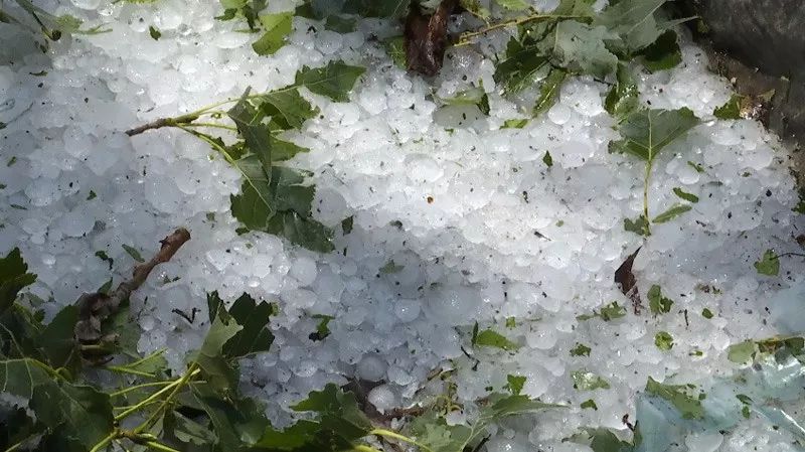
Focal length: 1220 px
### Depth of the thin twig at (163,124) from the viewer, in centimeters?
72.5 centimeters.

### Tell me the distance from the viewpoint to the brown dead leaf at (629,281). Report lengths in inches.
28.8 inches.

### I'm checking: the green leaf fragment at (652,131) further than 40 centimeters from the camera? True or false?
True.

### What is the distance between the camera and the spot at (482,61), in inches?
30.3 inches.

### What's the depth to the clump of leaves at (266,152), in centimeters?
70.4 centimeters.

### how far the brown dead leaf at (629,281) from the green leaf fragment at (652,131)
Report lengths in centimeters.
9.2 centimeters.

